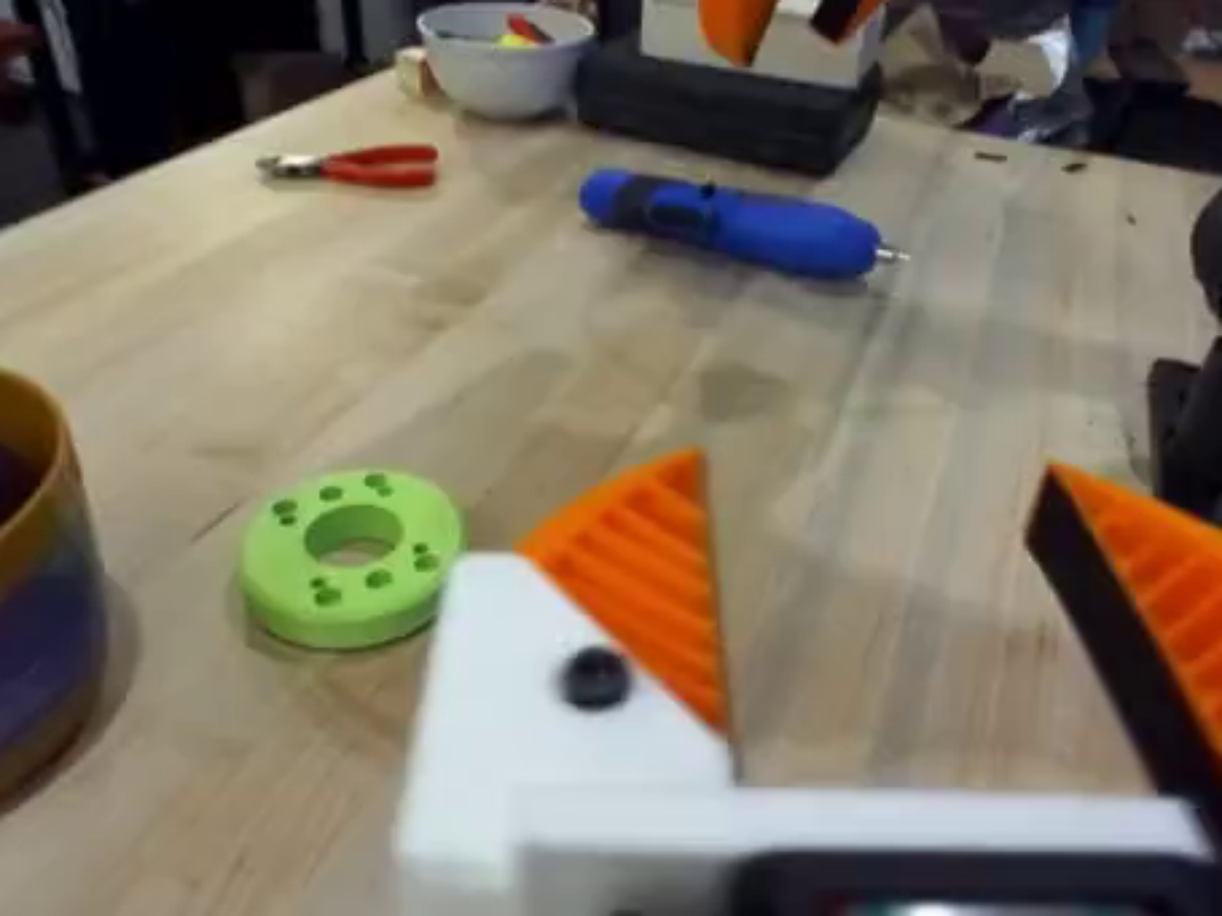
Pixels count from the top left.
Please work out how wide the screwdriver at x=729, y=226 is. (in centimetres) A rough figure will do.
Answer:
About 4 centimetres.
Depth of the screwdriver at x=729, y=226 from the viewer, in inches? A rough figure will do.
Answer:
About 25 inches.
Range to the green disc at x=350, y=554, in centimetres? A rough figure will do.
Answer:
About 40 centimetres.
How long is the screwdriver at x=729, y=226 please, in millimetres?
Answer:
About 213 millimetres.
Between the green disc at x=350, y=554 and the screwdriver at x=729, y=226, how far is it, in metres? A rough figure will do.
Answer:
About 0.35 metres.
